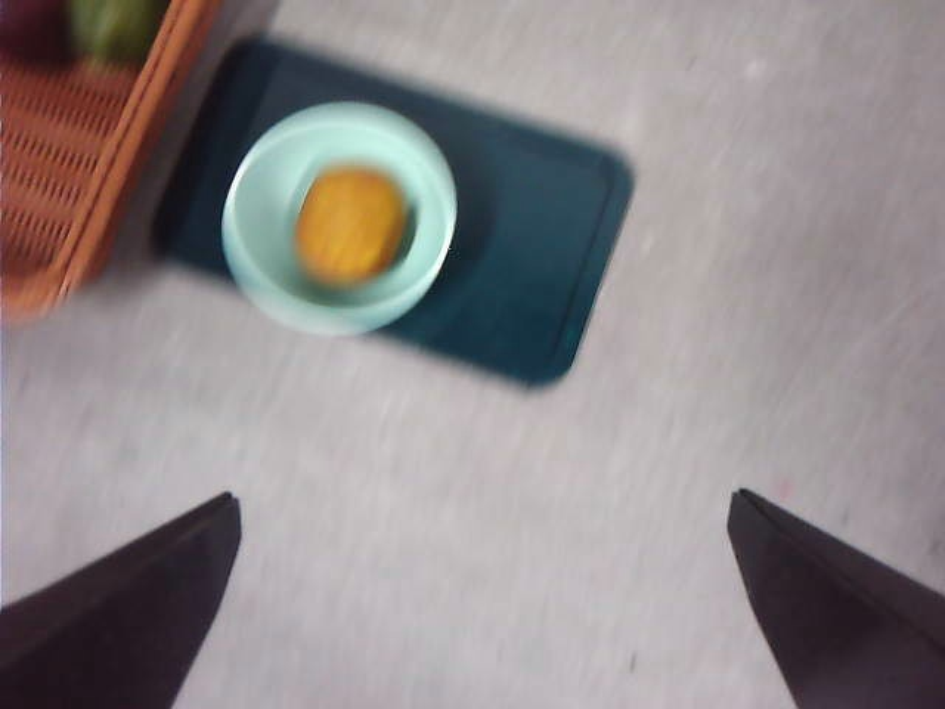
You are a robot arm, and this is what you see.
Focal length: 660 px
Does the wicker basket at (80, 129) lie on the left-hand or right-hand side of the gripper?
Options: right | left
left
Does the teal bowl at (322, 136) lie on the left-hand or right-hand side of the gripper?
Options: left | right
left
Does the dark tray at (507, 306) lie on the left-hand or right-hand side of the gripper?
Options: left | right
right
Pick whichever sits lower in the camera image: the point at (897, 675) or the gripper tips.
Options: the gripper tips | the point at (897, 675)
the point at (897, 675)
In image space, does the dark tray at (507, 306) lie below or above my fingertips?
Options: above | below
above
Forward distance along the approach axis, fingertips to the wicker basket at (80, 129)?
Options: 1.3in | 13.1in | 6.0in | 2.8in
13.1in
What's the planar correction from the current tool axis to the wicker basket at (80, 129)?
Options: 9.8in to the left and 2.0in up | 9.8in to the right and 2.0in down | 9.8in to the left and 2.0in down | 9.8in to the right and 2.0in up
9.8in to the left and 2.0in up
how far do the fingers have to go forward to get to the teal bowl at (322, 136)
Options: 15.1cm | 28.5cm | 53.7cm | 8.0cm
28.5cm
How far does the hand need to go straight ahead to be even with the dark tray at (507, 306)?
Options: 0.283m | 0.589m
0.283m
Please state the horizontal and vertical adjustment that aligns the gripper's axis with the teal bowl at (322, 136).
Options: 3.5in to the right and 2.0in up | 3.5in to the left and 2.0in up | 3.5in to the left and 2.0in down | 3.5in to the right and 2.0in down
3.5in to the left and 2.0in up
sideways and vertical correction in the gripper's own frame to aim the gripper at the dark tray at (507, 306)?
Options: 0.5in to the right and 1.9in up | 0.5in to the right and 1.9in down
0.5in to the right and 1.9in down
